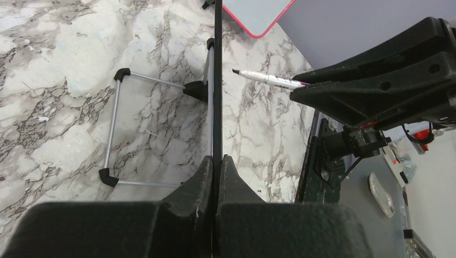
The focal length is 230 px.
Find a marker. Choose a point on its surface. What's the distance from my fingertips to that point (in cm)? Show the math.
Where the fingertips would meet: pixel (218, 161), depth ~ 14.9 cm
Marker: pixel (290, 84), depth ~ 23.0 cm
Forward = object depth - fingertip depth = 23.0 - 14.9 = 8.1 cm
Right of the fingertips ~ 6.7 cm
Down from the fingertips ~ -6.6 cm
Distance = sqrt(forward**2 + right**2 + down**2) = sqrt(8.1**2 + 6.7**2 + (-6.6)**2) = 12.4 cm
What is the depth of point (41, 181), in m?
0.227
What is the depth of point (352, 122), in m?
0.242
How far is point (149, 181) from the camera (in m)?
0.296
